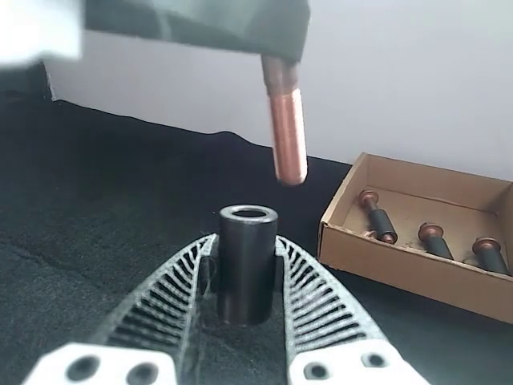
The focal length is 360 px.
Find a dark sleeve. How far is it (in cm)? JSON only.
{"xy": [247, 273], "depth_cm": 11.8}
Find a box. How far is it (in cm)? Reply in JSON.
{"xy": [401, 265], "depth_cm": 26.5}
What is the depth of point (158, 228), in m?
0.352
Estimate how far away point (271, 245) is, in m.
0.120
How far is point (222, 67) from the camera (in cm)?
46.9
